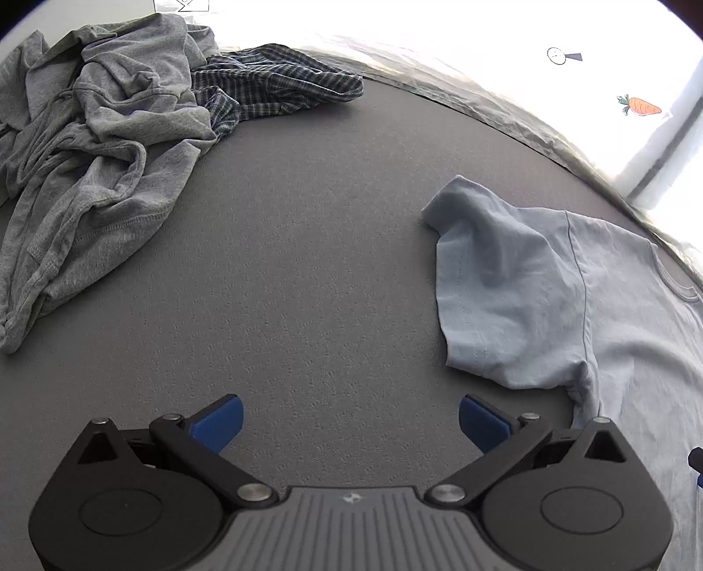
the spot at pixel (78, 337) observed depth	16.3 centimetres
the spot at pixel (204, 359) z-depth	17.4 centimetres
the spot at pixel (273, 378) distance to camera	17.6 centimetres
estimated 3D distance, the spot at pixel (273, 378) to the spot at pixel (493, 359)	12.8 centimetres
